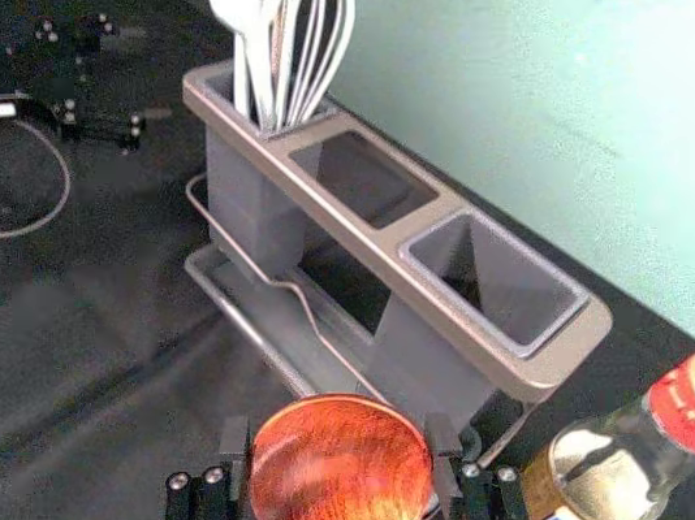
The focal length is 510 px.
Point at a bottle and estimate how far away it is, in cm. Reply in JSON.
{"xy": [605, 477], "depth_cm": 21.1}
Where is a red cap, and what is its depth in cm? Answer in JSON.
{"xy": [686, 394], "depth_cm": 17.2}
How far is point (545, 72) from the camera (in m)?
0.689
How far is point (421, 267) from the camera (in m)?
0.201
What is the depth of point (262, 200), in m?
0.286
